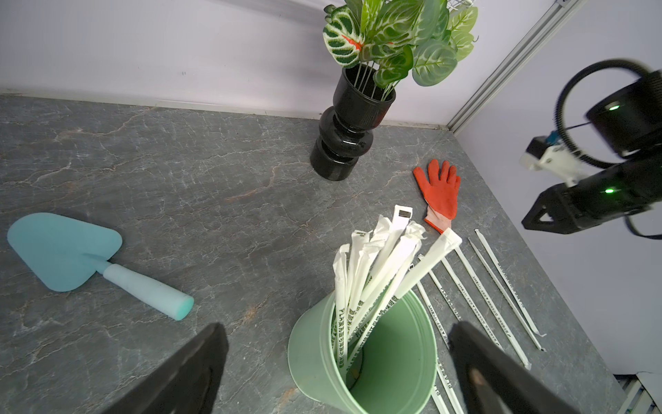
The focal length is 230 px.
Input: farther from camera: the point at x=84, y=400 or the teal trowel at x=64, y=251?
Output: The teal trowel at x=64, y=251 is the more distant one.
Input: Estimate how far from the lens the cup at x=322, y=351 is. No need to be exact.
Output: Its depth is about 19 cm.
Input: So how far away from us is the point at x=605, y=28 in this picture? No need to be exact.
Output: 50 cm.
